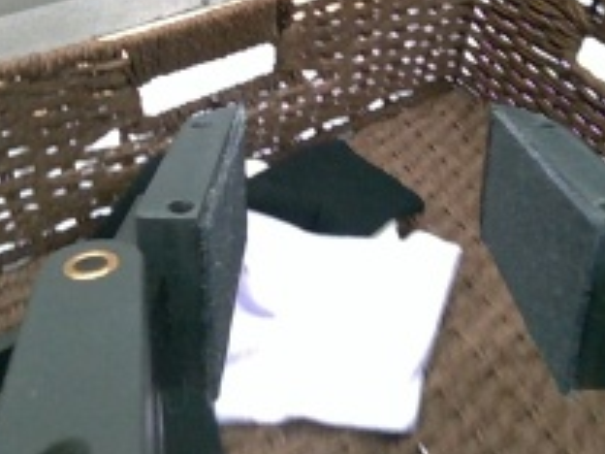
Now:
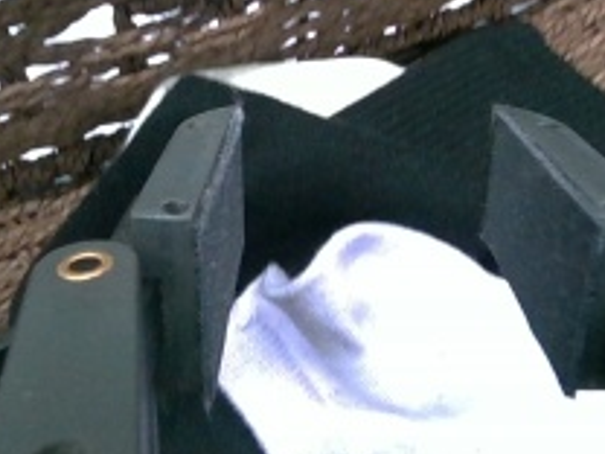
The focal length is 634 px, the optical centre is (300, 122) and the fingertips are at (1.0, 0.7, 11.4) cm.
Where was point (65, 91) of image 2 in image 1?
[93, 176]
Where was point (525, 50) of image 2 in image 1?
[342, 154]
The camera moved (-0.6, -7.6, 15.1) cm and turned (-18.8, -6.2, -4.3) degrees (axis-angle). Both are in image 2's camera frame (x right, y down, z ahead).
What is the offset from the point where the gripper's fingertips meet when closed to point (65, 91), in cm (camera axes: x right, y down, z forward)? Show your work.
Match in image 1: (93, 176)
Lens distortion: small
Without the rotation = (93, 176) rotated by (18.8, 6.2, 4.3) degrees = (167, -47)
Disparity in y = -47 − 91 = -138 px
Pixels from centre = -47 − 122 = -169 px
Depth = (focal length × move down − pixels from centre × move ahead) ÷ disparity = (634 × (-7.6) − (-169) × 15.1) ÷ (-138) = (-4818.4 − (-2551.9)) ÷ (-138) = -2266.5 ÷ (-138) = 16.4 cm
Right of the camera = (x − centre x) × depth ÷ focal length = (65 − 300) × 16.4 ÷ 634 = -6.1 cm
Down from the camera = (y − centre y) × depth ÷ focal length = (91 − 122) × 16.4 ÷ 634 = -0.8 cm
From the fingertips = (right, down, depth) − fingertips = (-6.1, -0.8, 16.4) − (1.0, 0.7, 11.4) = (-7.1, -1.5, 5.0) cm
Between the fingers? no
